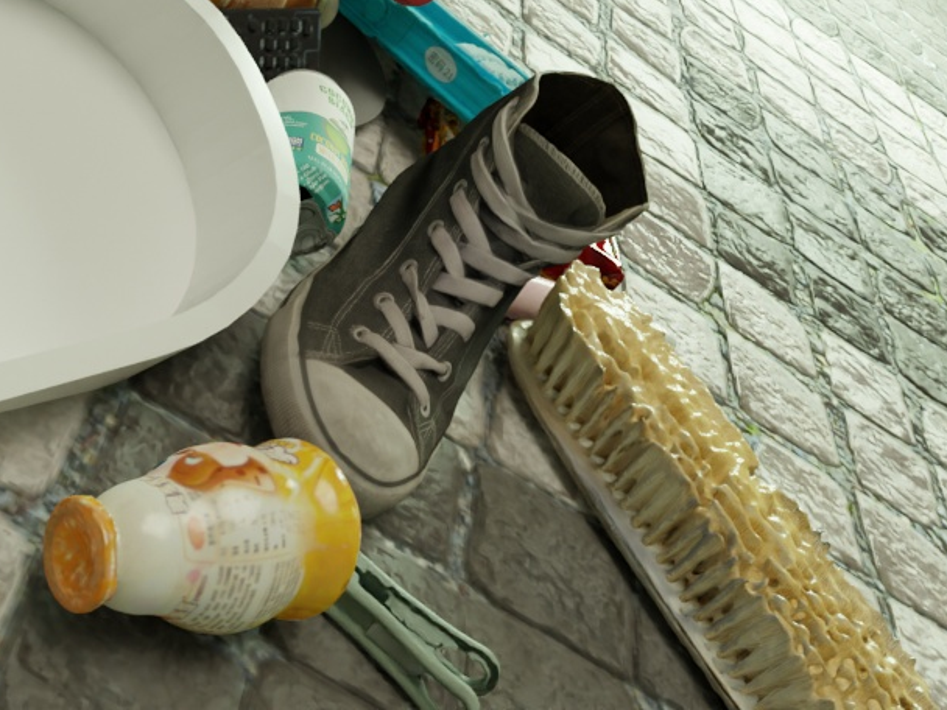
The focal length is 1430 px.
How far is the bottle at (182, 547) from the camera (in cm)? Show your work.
Opposite edges: (43, 543), (360, 533)
Actual span parallel to the image plane ~ 10.6 cm
Span in pixels = sqrt((360 - 43)**2 + (543 - 533)**2) = 317 px
Depth = focal length * actual span / span in pixels = 1430 * 10.6 / 317 = 47.8 cm
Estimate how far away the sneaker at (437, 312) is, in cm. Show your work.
Opposite edges: (607, 82), (309, 442)
Actual span parallel to the image plane ~ 20.2 cm
Span in pixels = sqrt((607 - 309)**2 + (442 - 82)**2) = 467 px
Depth = focal length * actual span / span in pixels = 1430 * 20.2 / 467 = 61.9 cm
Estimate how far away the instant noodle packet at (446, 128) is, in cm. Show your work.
Opposite edges: (418, 118), (621, 287)
Actual span parallel to the image plane ~ 15.1 cm
Span in pixels = sqrt((621 - 418)**2 + (287 - 118)**2) = 264 px
Depth = focal length * actual span / span in pixels = 1430 * 15.1 / 264 = 81.8 cm
